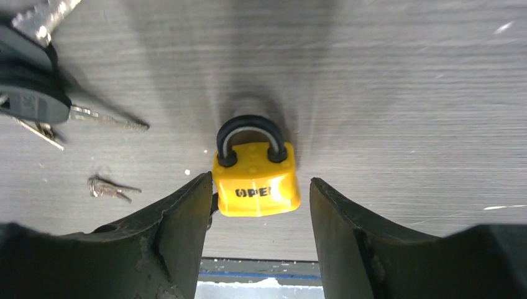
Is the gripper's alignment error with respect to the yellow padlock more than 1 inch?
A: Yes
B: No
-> B
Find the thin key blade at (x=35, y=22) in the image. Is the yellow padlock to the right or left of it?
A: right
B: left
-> A
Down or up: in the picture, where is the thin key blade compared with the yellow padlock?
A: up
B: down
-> A
